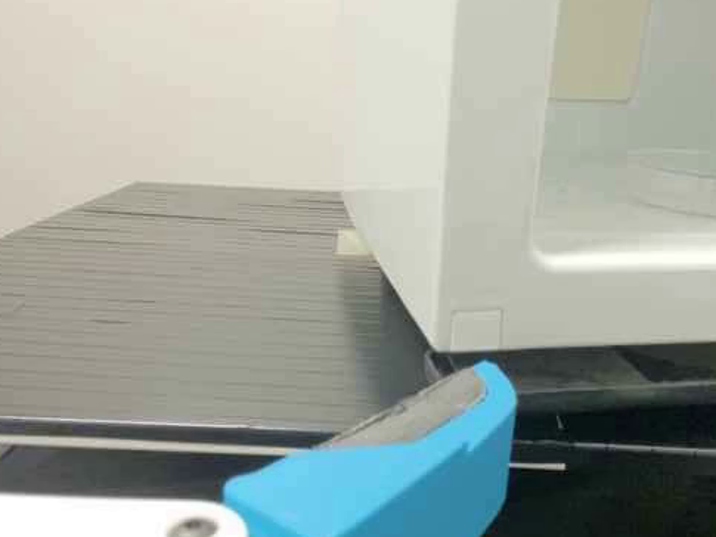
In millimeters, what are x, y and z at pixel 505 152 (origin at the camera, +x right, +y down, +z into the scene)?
(49, -39, 222)

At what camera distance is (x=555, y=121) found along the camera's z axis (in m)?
0.497

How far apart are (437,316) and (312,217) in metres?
0.389

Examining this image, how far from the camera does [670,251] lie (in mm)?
243

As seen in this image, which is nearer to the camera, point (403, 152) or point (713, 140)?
point (403, 152)

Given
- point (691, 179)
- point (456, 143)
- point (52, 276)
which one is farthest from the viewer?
point (52, 276)

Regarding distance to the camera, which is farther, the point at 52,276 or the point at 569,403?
the point at 52,276

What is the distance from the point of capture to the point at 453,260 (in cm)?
23.2

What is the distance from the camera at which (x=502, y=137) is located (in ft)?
0.723

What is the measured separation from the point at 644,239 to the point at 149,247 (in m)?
0.366

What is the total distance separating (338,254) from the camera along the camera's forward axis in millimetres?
508

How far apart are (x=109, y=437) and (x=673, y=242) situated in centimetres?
23.8

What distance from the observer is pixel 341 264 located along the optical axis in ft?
1.586

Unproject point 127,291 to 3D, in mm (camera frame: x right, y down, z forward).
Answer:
(-141, 14, 420)

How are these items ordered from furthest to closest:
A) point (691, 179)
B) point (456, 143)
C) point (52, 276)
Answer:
1. point (52, 276)
2. point (691, 179)
3. point (456, 143)

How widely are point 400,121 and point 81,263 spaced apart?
0.281 meters

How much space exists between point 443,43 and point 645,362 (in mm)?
159

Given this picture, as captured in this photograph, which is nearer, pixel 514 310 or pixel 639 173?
pixel 514 310

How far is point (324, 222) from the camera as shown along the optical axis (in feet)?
1.969

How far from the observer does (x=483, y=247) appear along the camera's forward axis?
23.1 cm

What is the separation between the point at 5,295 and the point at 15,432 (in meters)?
0.156

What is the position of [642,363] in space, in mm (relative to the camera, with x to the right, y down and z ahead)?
(122, 41, 278)

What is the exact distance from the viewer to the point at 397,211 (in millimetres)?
301
